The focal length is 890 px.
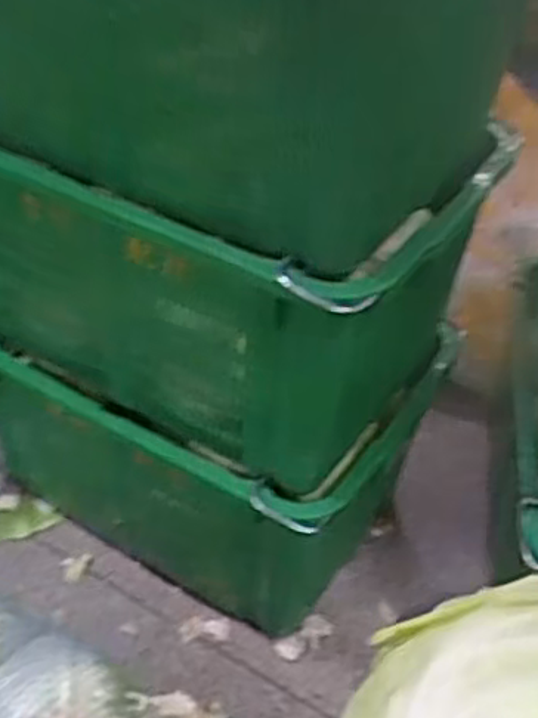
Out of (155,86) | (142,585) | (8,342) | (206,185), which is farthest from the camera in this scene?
(142,585)

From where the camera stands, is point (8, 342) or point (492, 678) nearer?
point (492, 678)

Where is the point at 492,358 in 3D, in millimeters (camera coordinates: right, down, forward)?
(450, -2, 1816)

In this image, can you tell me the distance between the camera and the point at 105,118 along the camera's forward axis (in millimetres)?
926

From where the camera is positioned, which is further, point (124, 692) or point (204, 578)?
point (204, 578)

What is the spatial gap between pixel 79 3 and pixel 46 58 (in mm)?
94

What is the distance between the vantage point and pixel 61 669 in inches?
34.33

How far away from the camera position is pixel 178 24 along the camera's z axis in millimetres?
777

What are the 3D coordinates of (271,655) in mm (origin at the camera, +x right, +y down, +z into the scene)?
(3, 452, 1371)

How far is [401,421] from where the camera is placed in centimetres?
134.6

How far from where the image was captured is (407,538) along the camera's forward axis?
1.590 metres

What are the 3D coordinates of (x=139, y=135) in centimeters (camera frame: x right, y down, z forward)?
(-13.3, -23.0, 91.3)

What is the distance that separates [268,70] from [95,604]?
920mm

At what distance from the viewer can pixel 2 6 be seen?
89.0 centimetres

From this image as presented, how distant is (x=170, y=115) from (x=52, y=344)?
510 millimetres

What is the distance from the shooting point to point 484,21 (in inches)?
39.35

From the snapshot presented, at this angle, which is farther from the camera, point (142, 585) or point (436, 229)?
point (142, 585)

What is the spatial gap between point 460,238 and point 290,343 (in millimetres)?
241

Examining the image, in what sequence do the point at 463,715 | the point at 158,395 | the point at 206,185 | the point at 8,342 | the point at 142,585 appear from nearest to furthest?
the point at 463,715 < the point at 206,185 < the point at 158,395 < the point at 8,342 < the point at 142,585

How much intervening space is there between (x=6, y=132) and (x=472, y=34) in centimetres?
54.8

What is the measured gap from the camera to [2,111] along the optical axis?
0.999 meters

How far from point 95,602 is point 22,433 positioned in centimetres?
28.9

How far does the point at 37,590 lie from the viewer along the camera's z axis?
4.596ft
